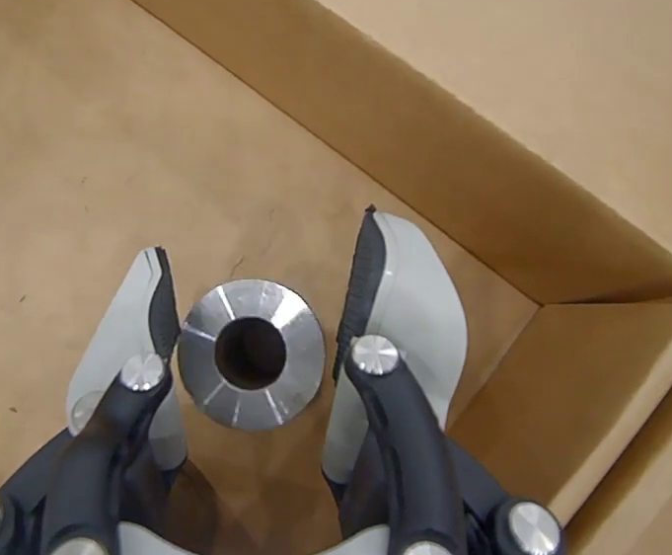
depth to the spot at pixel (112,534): 6.1 cm
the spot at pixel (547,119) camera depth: 10.8 cm
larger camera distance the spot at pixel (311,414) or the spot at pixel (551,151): The spot at pixel (311,414)
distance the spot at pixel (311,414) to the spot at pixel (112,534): 10.5 cm
